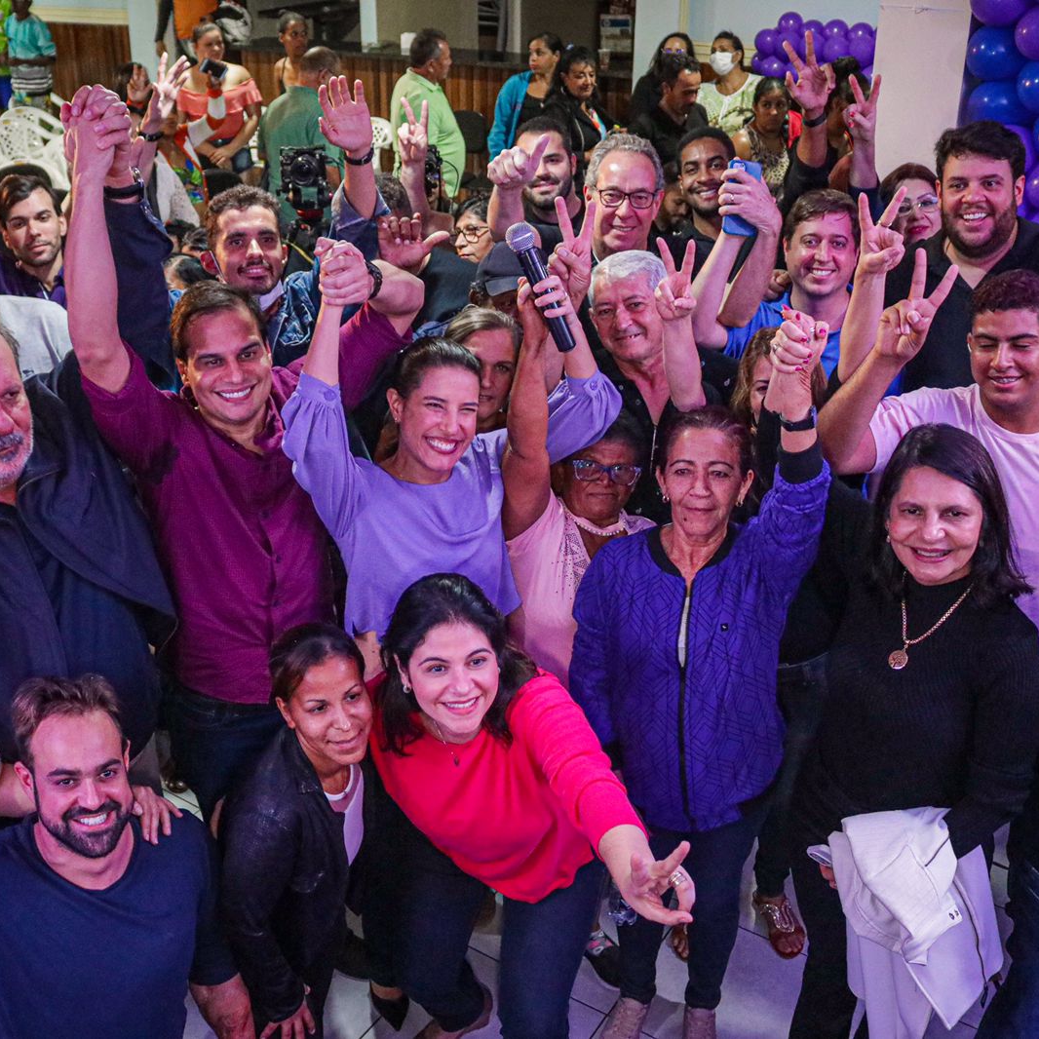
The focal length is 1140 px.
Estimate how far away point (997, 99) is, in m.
4.336
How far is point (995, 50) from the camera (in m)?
4.301
